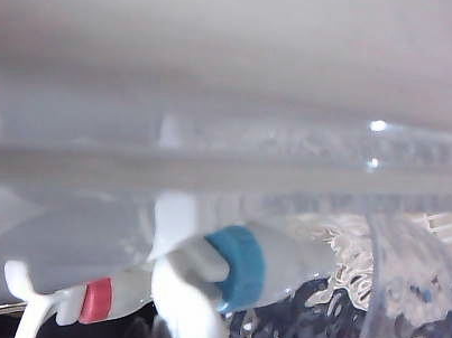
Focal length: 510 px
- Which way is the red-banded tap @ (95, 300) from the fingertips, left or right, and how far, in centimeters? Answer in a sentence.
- With respect to the gripper tips, the lateral displacement of the red-banded tap @ (95, 300) is 3.6 centimeters to the left.
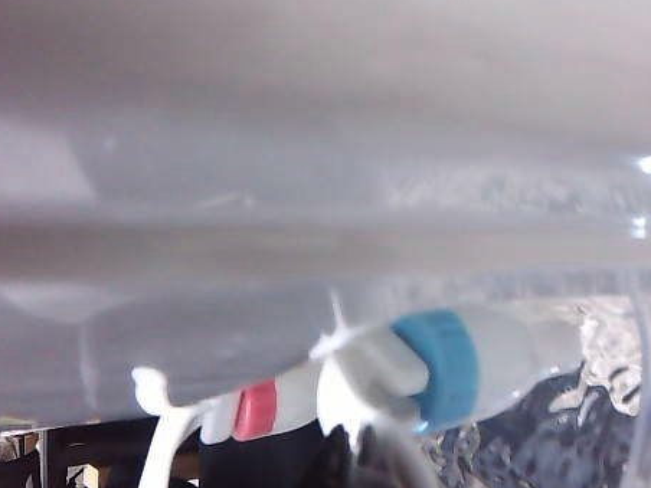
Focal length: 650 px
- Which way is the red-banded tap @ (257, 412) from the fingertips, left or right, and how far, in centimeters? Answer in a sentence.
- With respect to the gripper tips, the lateral displacement of the red-banded tap @ (257, 412) is 4.0 centimeters to the left.
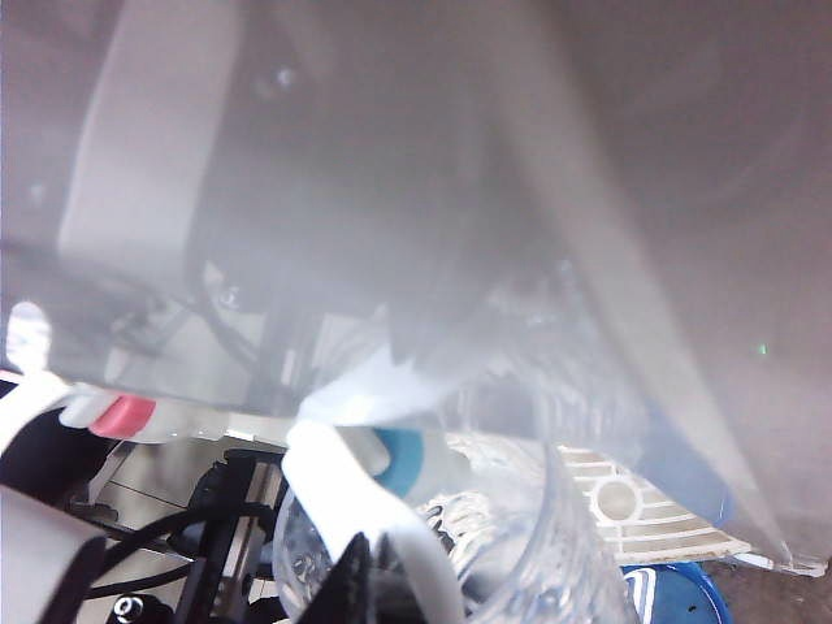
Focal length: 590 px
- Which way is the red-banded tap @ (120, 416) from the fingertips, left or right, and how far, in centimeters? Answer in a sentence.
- With respect to the gripper tips, the lateral displacement of the red-banded tap @ (120, 416) is 8.7 centimeters to the left.
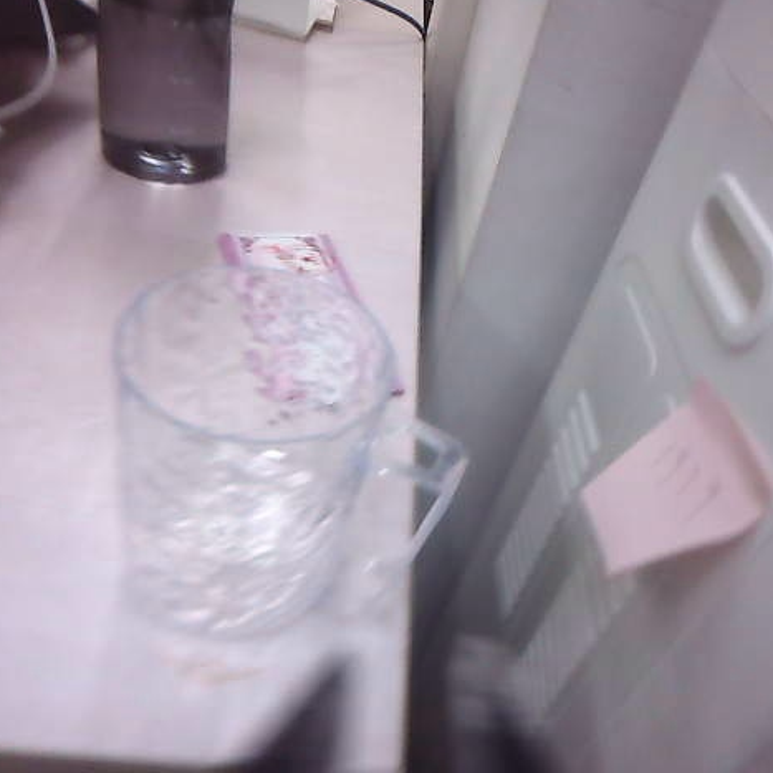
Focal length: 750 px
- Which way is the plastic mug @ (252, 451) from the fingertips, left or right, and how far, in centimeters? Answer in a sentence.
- With respect to the gripper tips, the lateral displacement of the plastic mug @ (252, 451) is 5.4 centimeters to the left.
